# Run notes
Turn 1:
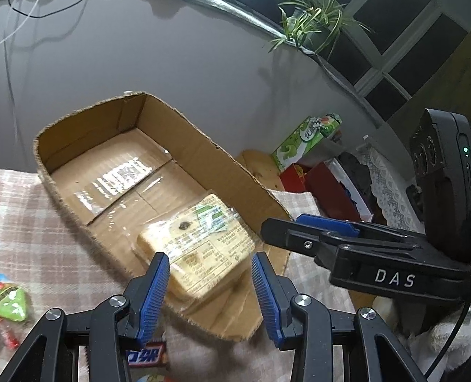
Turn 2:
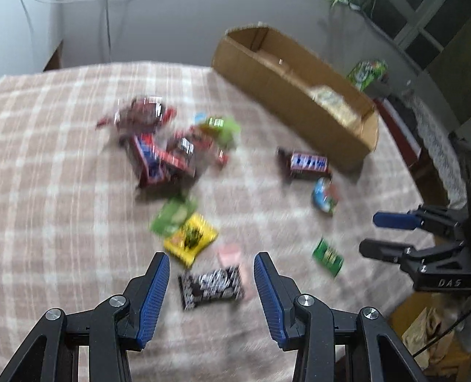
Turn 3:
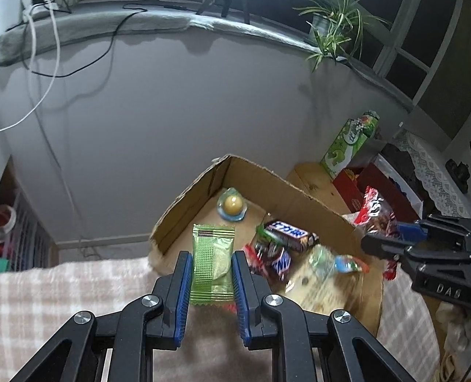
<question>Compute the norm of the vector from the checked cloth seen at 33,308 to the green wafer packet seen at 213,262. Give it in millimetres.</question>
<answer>around 210 mm</answer>
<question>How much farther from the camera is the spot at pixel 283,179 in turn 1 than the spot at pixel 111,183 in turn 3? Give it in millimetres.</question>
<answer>266 mm</answer>
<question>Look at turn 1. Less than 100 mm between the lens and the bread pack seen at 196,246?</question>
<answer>nope</answer>
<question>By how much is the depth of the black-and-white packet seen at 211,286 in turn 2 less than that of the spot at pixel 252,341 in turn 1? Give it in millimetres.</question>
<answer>46 mm</answer>
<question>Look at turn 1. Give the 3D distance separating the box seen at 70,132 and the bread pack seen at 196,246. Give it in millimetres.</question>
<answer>around 177 mm</answer>
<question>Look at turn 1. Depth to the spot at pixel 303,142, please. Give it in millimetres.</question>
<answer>around 825 mm</answer>
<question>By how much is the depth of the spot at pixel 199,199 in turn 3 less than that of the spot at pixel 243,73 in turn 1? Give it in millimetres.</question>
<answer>307 mm</answer>
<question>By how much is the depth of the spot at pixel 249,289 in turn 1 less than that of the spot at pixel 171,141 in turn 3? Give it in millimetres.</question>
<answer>358 mm</answer>
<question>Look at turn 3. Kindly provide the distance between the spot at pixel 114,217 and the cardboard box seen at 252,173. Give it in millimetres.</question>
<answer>around 642 mm</answer>
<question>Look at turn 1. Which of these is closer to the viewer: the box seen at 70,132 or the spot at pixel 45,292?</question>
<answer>the spot at pixel 45,292</answer>
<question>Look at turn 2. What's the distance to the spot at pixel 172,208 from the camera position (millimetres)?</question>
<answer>around 187 mm</answer>
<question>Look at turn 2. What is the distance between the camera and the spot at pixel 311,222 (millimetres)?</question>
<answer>around 241 mm</answer>
